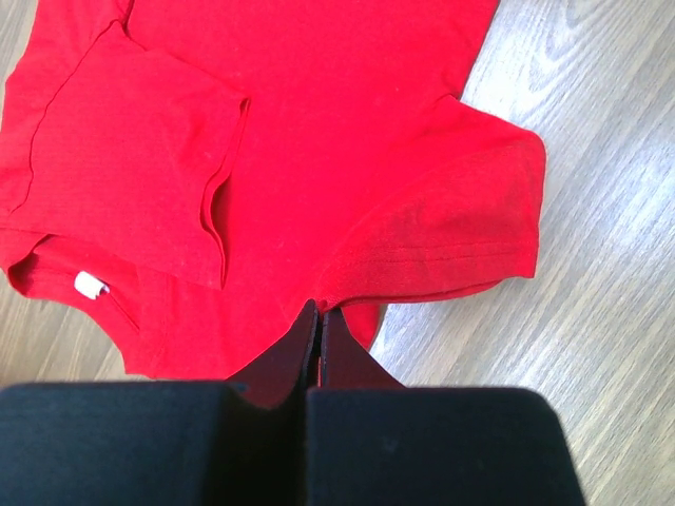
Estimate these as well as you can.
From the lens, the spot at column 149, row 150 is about 12.7 inches away.
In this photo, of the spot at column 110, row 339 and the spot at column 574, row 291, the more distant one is the spot at column 110, row 339.
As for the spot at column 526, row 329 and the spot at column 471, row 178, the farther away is the spot at column 526, row 329.
